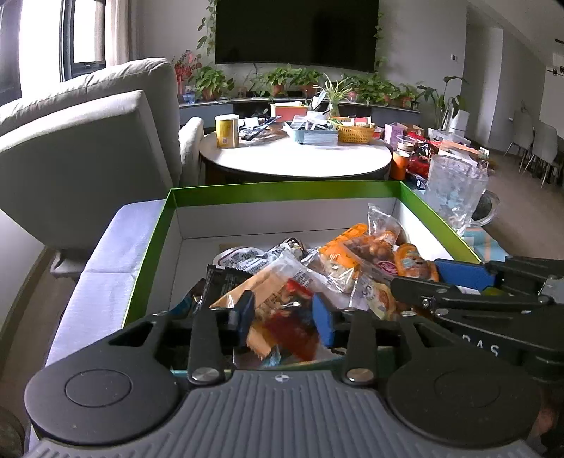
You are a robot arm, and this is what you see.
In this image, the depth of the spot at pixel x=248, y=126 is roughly 1.012 m.
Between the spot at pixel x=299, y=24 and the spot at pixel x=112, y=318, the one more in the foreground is the spot at pixel x=112, y=318.
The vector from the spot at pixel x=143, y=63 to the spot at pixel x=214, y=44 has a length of 2.020 m.
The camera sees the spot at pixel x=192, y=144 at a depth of 0.762 m.
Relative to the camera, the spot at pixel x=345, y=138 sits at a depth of 0.983 m.
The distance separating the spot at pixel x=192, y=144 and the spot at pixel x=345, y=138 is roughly 0.587 m.
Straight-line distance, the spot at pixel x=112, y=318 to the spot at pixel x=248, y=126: 0.966 m.
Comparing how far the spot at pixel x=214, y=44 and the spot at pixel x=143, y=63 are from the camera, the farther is the spot at pixel x=214, y=44.
